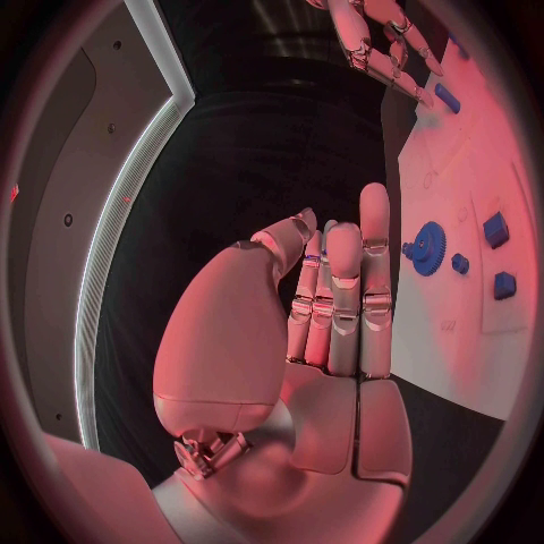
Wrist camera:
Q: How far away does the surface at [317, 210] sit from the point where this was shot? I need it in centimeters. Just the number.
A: 55.5
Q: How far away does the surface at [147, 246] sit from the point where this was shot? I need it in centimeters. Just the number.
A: 72.9
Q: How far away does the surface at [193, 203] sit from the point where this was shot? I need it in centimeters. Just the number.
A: 69.0
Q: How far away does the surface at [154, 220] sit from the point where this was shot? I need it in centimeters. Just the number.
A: 74.8
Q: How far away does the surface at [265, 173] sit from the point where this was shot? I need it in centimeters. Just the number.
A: 62.6
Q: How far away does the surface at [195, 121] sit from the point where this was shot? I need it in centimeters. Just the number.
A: 84.5
